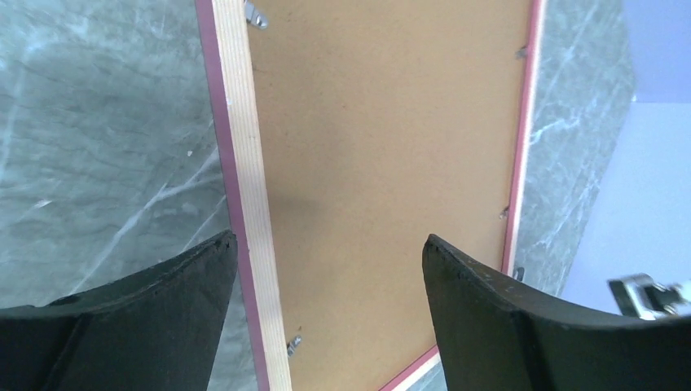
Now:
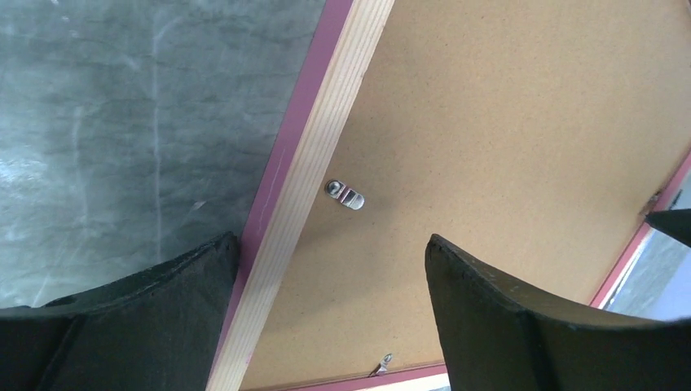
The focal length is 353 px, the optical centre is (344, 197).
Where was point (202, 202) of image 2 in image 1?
[47, 201]
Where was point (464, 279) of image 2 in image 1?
on the gripper
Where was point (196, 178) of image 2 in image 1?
[46, 177]
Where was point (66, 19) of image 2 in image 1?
out of view
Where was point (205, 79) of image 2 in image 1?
[73, 91]
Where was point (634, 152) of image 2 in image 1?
[476, 228]
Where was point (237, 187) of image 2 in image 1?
[89, 193]
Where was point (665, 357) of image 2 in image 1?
on the gripper
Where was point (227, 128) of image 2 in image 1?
[88, 137]
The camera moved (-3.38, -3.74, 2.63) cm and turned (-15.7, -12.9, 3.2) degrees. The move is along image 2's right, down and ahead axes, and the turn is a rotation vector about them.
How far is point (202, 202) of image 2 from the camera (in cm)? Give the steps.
Match in image 1: (47, 201)
Lens distortion: small
Corrected for the turn = (47, 201) rotated by (15.7, 12.9, -3.2) degrees = (155, 121)
Shift in y = 121 - 202 = -81 px
Pixels from centre = 121 - 197 = -76 px
Depth = (focal length * move down - pixels from centre * move ahead) / shift = (353 * (-3.74) - (-76) * 2.63) / (-81) = (-1320.22 - (-199.88)) / (-81) = -1120.34 / (-81) = 13.8 cm
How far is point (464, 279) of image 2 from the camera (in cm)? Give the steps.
Match in image 1: it moves with the camera, so can't triangulate
Estimated depth ~ 9.9 cm
